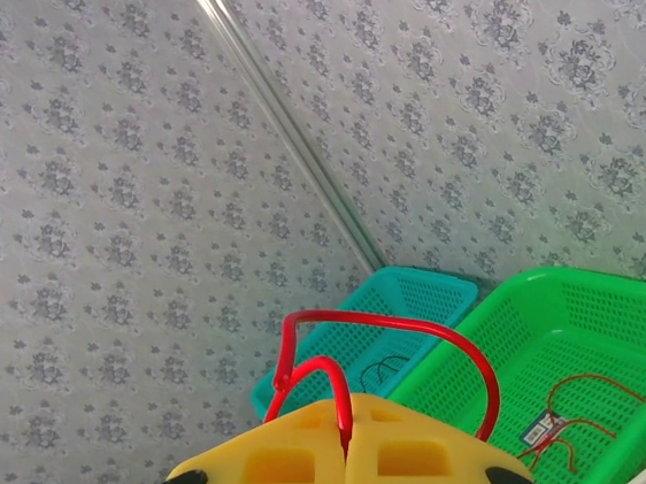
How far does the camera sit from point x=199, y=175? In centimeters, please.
73.6
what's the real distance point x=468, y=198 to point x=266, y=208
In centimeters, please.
34.8
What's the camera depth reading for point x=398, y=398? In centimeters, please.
57.1
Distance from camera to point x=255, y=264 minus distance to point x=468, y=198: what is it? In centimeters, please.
14.7
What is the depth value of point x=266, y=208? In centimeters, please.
79.9
